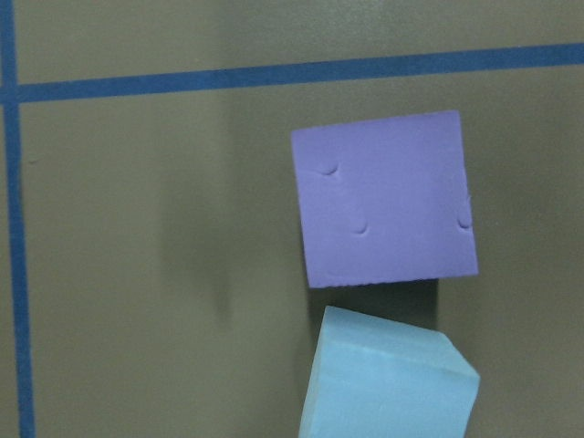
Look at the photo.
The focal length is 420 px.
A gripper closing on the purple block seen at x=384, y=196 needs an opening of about 69 millimeters.
